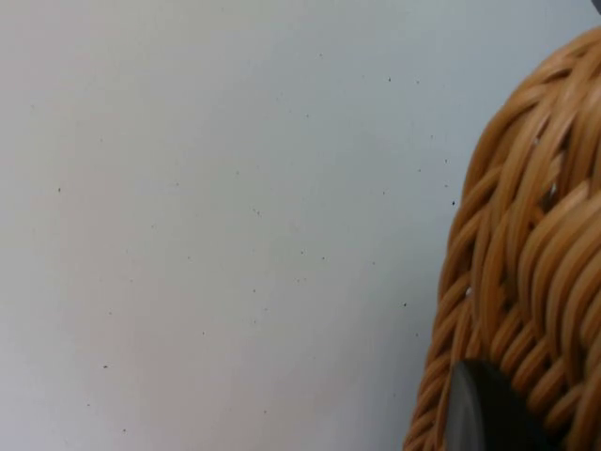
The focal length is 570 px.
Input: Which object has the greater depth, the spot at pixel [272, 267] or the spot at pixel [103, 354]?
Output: the spot at pixel [272, 267]
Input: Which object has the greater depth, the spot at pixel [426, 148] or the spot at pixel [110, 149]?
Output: the spot at pixel [426, 148]
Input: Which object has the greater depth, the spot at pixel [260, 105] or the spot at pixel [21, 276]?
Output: the spot at pixel [260, 105]
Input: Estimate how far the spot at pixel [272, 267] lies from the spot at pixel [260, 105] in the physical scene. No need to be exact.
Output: 8 cm
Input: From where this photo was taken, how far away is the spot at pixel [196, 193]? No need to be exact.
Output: 25 cm
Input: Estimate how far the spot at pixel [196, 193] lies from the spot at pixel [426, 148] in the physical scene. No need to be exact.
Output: 16 cm
